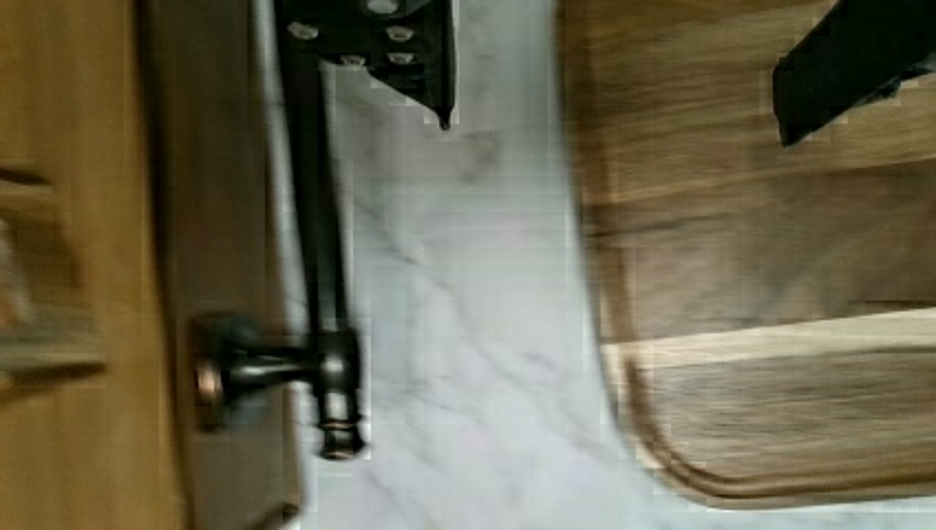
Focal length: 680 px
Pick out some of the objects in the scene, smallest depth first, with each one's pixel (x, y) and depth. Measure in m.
wooden drawer: [87, 420], 0.263 m
wooden cutting board: [767, 310], 0.345 m

